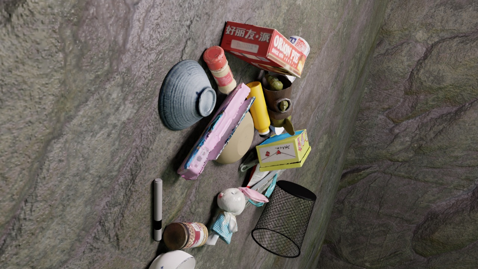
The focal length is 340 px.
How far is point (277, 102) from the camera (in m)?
0.869
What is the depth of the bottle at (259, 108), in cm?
87.4
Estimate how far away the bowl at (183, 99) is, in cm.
63.3
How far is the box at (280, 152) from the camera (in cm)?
102.1
